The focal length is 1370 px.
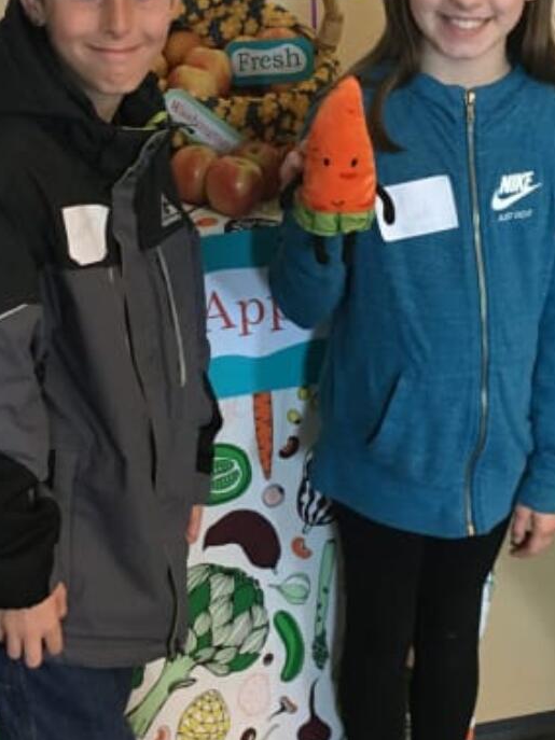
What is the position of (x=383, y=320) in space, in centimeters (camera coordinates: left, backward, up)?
(-11, -149, 5)

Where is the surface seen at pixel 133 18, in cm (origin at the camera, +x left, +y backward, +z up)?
(13, -121, 31)

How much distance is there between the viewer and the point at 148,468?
130 cm

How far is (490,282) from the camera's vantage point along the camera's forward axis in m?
1.47

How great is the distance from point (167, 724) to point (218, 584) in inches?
7.6

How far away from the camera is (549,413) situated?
5.12 feet

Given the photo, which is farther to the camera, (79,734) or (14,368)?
(79,734)

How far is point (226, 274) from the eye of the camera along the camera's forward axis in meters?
1.56

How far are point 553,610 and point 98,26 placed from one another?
1.13 meters

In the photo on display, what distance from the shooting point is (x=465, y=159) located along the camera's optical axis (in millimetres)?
1442

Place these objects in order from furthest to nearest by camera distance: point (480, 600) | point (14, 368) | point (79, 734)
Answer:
point (480, 600) > point (79, 734) > point (14, 368)

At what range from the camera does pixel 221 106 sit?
5.51 ft

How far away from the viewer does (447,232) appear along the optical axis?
146cm

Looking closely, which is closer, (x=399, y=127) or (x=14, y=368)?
(x=14, y=368)

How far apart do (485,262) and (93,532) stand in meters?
0.50

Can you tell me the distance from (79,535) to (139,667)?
0.68ft

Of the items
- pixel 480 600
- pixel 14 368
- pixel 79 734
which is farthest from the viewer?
pixel 480 600

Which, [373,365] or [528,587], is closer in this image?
[373,365]

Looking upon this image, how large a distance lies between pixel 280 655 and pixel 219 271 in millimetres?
519

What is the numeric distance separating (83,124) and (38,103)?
46 millimetres

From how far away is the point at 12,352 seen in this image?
1.17m

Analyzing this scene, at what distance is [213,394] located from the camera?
59.2 inches

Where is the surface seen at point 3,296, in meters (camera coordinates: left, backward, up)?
(0.23, -1.16, 0.06)
